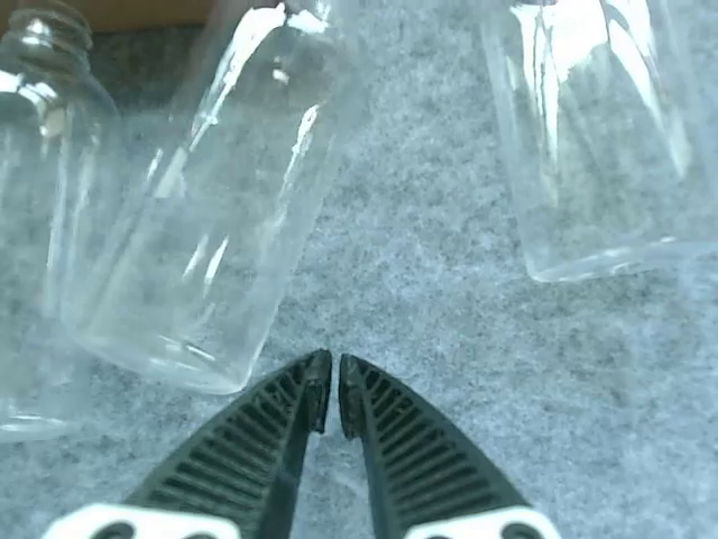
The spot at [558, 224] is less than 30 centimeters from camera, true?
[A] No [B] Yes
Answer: B
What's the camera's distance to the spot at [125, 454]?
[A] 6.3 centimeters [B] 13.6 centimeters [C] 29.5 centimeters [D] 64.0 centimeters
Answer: B
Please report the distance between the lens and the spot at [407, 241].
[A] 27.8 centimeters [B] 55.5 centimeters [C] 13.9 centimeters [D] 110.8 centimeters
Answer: C
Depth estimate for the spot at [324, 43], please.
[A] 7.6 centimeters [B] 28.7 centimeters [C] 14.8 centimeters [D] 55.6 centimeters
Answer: C
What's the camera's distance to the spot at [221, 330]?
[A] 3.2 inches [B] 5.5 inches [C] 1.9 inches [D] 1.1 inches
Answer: B
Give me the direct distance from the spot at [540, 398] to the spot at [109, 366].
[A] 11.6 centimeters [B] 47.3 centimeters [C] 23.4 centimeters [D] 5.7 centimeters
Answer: A
